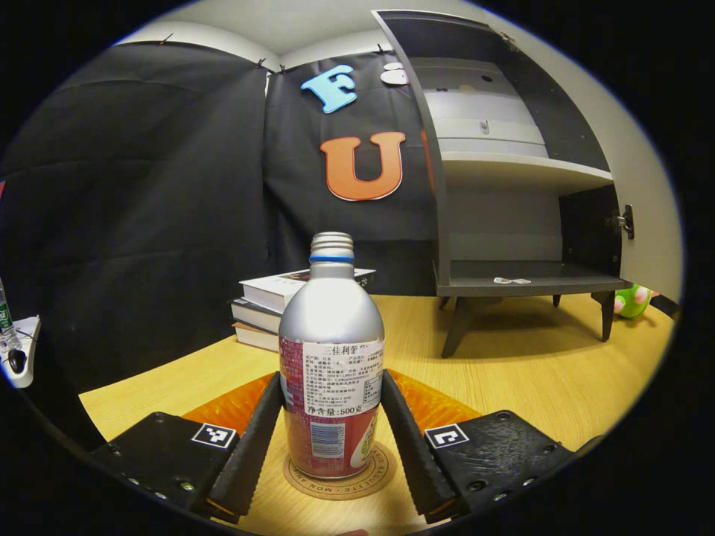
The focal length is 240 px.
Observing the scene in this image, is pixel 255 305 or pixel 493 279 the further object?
pixel 255 305

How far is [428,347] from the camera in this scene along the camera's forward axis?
15.16 inches

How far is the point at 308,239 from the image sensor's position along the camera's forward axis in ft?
2.551

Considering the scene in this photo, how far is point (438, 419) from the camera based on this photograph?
83mm

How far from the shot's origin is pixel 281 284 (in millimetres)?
412

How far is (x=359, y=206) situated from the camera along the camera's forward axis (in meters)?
0.722

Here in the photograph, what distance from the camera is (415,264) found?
68.9cm

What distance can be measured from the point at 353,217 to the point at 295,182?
0.261 m

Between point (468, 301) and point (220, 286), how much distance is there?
0.724 m

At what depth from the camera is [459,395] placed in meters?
0.243

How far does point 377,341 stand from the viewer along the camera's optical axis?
0.116 metres

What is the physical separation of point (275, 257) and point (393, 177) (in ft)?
1.674

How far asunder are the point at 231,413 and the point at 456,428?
0.101 meters

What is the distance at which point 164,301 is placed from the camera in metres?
0.572

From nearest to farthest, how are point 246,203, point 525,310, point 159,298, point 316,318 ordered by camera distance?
point 316,318
point 525,310
point 159,298
point 246,203

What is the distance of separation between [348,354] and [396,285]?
62.6cm

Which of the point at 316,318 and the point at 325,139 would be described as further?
the point at 325,139

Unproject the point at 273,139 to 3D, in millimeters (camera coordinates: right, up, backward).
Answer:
(-315, 573, -765)

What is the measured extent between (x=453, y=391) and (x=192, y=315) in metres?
0.770

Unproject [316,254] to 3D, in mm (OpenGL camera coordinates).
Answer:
(-22, 8, -125)

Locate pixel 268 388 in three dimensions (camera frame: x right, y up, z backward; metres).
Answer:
(-0.048, -0.076, -0.110)

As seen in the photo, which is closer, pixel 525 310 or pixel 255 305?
pixel 255 305

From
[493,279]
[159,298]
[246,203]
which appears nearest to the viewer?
[493,279]
